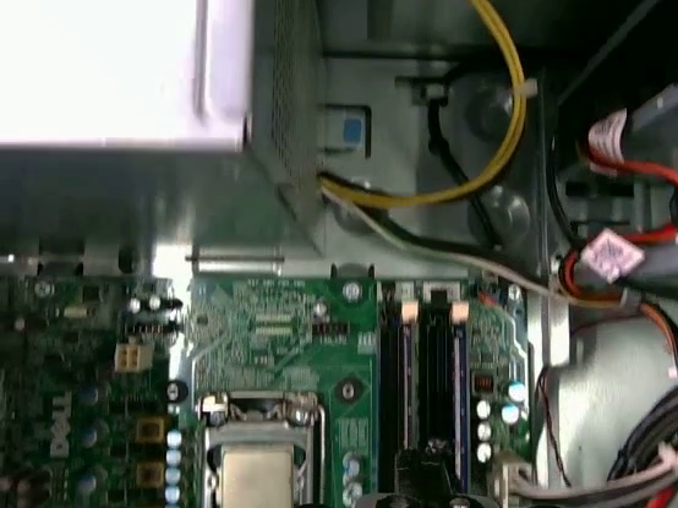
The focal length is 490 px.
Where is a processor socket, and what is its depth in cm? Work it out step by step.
Pixel: (257, 469)
Endpoints: (219, 486), (291, 486)
Size in the image = 291 - 219 = 72 px
Real size ≈ 3.0 cm
Depth = focal length * real size / size in the image = 490 * 3.0 / 72 = 20.4 cm
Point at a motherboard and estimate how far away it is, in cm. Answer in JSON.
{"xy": [283, 324], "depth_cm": 21.3}
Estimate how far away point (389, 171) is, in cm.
23.2
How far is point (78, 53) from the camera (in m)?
0.074
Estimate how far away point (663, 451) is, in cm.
16.5
